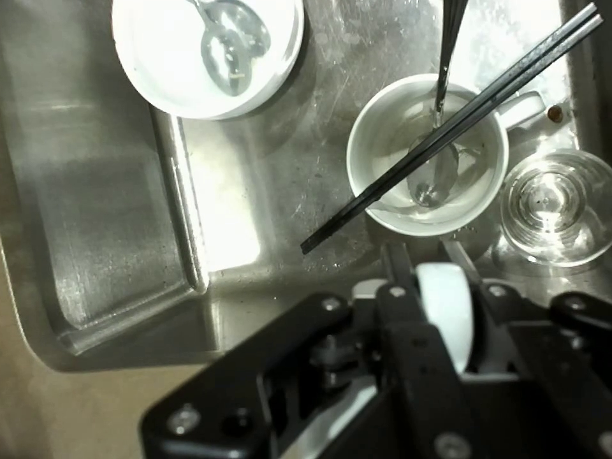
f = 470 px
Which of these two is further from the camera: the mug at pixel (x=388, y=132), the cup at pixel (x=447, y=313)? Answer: the mug
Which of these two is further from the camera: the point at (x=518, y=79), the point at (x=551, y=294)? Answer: the point at (x=551, y=294)
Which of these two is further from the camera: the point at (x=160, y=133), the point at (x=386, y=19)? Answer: the point at (x=160, y=133)
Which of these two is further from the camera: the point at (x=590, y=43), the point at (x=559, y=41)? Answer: the point at (x=590, y=43)
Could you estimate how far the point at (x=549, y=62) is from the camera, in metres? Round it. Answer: approximately 0.27 m
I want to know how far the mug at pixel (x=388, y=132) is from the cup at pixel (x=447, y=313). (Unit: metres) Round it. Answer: approximately 0.25 m
